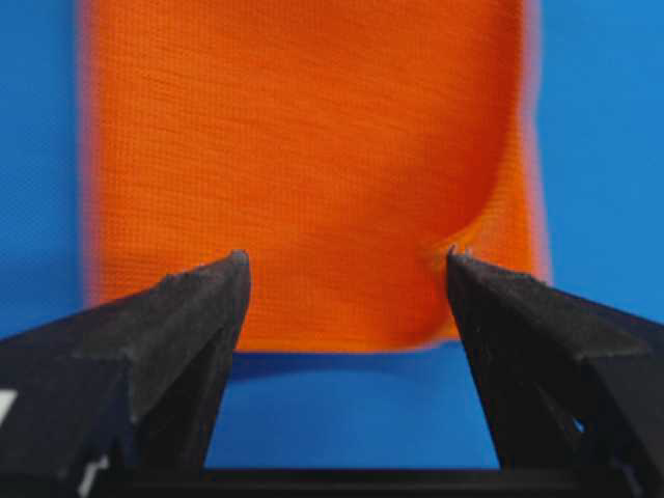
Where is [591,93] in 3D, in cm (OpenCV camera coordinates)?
(9.4, -5.2, 22.7)

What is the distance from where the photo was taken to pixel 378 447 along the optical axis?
203 mm

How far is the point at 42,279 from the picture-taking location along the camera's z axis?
0.200m

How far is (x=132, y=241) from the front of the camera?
0.202 meters

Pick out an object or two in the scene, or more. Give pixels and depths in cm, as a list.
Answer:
- towel (300,155): 21.3 cm

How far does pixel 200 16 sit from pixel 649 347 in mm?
168

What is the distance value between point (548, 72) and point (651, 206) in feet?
0.189

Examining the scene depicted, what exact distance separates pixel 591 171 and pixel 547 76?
0.036 m

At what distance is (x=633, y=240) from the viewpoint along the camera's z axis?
0.219 m

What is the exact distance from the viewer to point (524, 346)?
115mm

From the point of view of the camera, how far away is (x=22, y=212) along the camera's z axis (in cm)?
20.2

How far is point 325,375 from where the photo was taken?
20.5cm

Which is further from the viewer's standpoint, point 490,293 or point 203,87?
point 203,87

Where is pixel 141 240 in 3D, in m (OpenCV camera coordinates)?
(-0.055, -0.001, 0.203)

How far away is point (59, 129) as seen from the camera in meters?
0.207

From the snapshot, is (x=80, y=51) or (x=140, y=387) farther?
(x=80, y=51)

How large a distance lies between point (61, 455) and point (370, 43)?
0.172 metres
